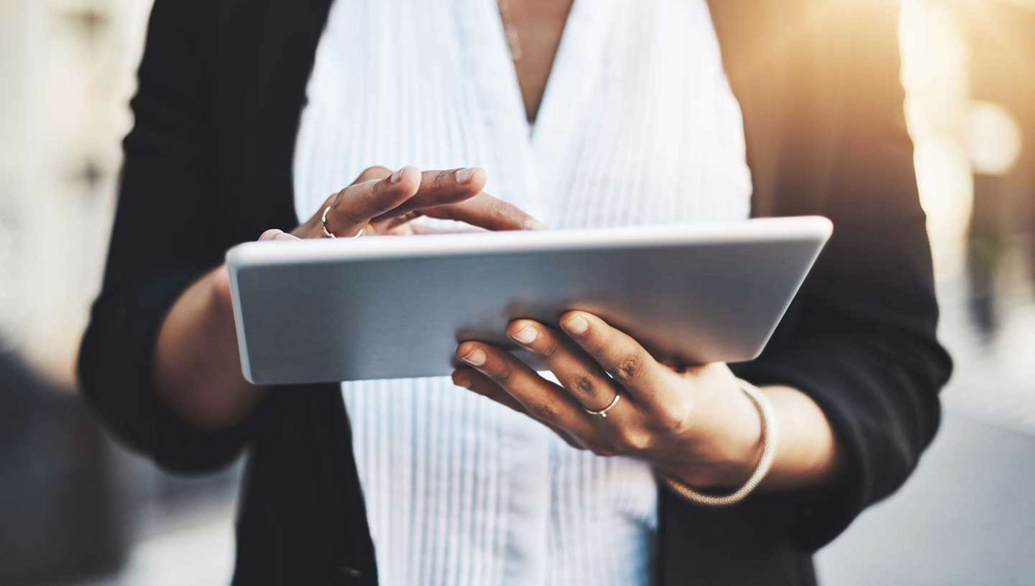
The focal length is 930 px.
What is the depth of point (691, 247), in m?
0.306
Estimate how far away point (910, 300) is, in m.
0.504
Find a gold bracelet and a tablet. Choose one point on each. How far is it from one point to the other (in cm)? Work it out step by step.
Gold bracelet: at (758, 468), depth: about 45.3 cm
Tablet: at (508, 284), depth: about 32.2 cm
Offset across the image: about 14.9 cm
Depth offset = 45.3 - 32.2 = 13.1 cm
Distance = sqrt(offset across the image^2 + depth offset^2) = sqrt(14.9^2 + 13.1^2) = 19.8 cm
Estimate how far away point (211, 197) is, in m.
0.531
